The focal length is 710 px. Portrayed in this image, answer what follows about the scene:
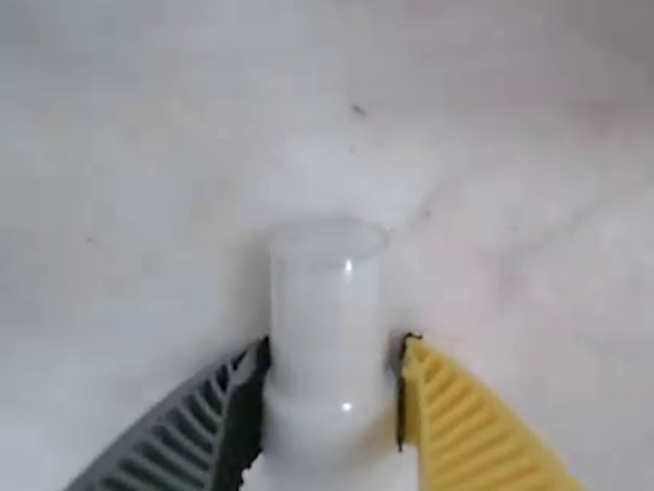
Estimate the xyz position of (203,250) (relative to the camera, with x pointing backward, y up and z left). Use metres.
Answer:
(-0.148, -0.001, 0.026)

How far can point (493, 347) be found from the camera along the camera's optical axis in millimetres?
150

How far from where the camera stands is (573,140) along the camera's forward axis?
5.33 inches

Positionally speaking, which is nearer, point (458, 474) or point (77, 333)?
point (458, 474)

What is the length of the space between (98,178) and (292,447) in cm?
6.7

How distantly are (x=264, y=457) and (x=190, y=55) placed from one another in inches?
2.98

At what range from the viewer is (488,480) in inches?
3.70

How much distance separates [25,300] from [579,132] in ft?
0.390

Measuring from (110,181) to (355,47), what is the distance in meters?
0.056

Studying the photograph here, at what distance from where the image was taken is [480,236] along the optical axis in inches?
5.65

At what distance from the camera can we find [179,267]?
0.149 metres

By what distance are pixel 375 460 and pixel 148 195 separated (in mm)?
69

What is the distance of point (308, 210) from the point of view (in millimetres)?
144

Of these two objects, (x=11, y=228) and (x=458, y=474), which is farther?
(x=11, y=228)

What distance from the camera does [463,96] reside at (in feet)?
0.441

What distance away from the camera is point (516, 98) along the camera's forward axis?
0.134 meters

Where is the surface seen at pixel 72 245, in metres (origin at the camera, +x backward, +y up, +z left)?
(-0.149, 0.000, 0.053)

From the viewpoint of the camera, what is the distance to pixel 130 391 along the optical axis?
159mm

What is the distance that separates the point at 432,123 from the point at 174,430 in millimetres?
74

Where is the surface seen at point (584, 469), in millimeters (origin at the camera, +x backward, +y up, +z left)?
(-156, -50, -57)
